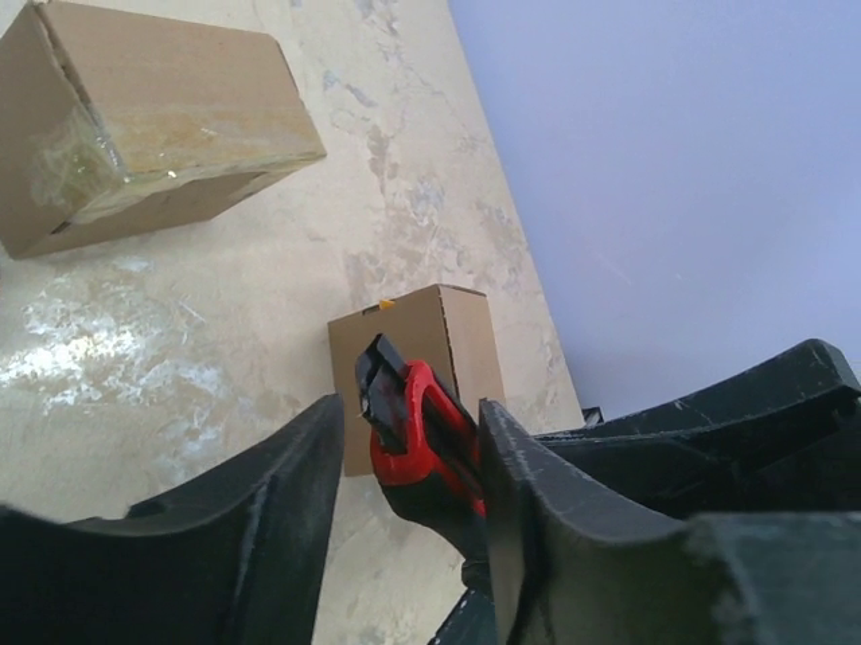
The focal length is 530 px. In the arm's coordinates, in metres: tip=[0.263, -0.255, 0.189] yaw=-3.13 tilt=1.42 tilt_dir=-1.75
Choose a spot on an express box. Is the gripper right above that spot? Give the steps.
Express box: at (148, 122)
Going straight down, the gripper lands at: (410, 413)
Offset right in the image ≈ -0.068 m
Offset up in the image ≈ 0.107 m
Image right, in the arm's axes = (cos(yaw), sin(yaw)) = (cos(-3.13), sin(-3.13)) = (-1.000, -0.012)
Image up, in the arm's axes = (-sin(yaw), cos(yaw)) = (0.012, -1.000)
Move = offset right · image right + offset up · image up = -0.068 · (-1.000, -0.012) + 0.107 · (0.012, -1.000) = (0.069, -0.106) m
New position = tip + move = (0.263, -0.255) + (0.069, -0.106) = (0.332, -0.361) m
Distance to move = √(0.069² + (-0.106)²) = 0.126 m
Lined up (within 0.02 m)? 0.126 ≥ 0.02, so no
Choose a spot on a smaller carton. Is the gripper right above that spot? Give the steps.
Smaller carton: at (471, 347)
Going straight down, the gripper lands at: (410, 413)
Offset right in the image ≈ 0.146 m
Offset up in the image ≈ 0.097 m
Image right, in the arm's axes = (cos(yaw), sin(yaw)) = (cos(-3.13), sin(-3.13)) = (-1.000, -0.012)
Image up, in the arm's axes = (-sin(yaw), cos(yaw)) = (0.012, -1.000)
Move = offset right · image right + offset up · image up = 0.146 · (-1.000, -0.012) + 0.097 · (0.012, -1.000) = (-0.145, -0.099) m
New position = tip + move = (0.263, -0.255) + (-0.145, -0.099) = (0.118, -0.354) m
Distance to move = √((-0.145)² + (-0.099)²) = 0.176 m
Lined up (within 0.02 m)? 0.176 ≥ 0.02, so no
